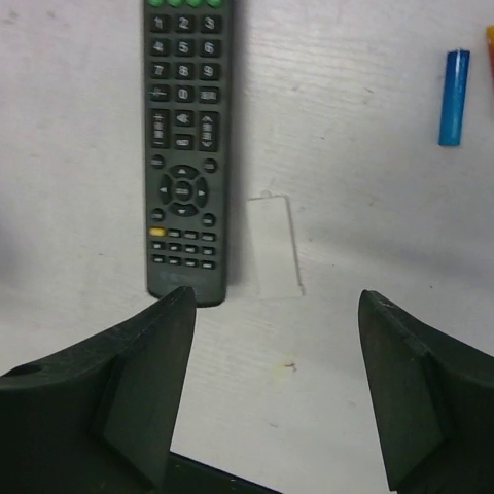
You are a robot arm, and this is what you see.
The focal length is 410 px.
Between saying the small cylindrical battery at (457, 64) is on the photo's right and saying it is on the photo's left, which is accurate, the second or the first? The first
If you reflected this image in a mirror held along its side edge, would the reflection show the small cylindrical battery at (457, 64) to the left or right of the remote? Left
